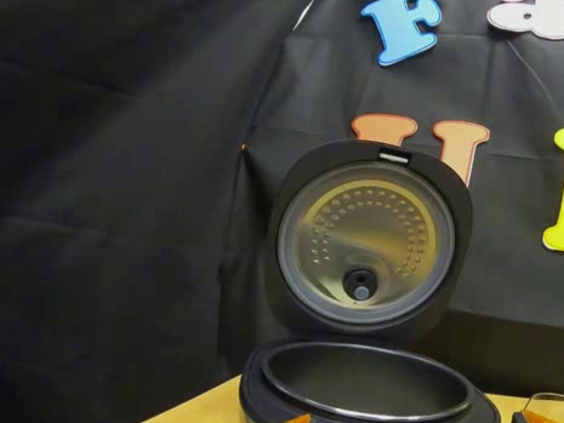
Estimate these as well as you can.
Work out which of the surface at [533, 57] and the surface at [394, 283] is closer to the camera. The surface at [394, 283].
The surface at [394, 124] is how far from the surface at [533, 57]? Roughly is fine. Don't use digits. Three hundred eighty millimetres.
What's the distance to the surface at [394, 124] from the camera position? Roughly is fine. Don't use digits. Eight hundred twenty-eight millimetres.
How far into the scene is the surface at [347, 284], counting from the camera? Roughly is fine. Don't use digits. Three hundred ninety-four millimetres.
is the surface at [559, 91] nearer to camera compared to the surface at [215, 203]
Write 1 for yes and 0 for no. 1
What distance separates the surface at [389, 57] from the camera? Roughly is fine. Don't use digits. Nine hundred five millimetres.
